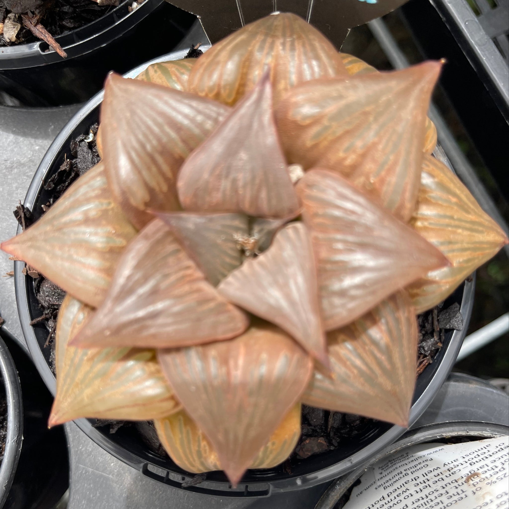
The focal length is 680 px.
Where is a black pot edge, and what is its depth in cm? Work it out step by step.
Position in the image: (142, 462)
Edges: (18, 231), (395, 438)
Apparent size = √((395 − 18)² + (438 − 231)²) = 430 px
Real size ≈ 10.5 cm
Depth = focal length × real size ÷ apparent size = 680 × 10.5 ÷ 430 = 16.6 cm
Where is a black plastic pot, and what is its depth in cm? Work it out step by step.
Position in the image: (217, 479)
Edges: (18, 262), (367, 458)
Apparent size = √((367 − 18)² + (458 − 262)²) = 400 px
Real size ≈ 9.7 cm
Depth = focal length × real size ÷ apparent size = 680 × 9.7 ÷ 400 = 16.5 cm
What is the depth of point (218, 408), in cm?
11.8
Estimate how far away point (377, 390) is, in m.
0.125
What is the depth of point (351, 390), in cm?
12.4
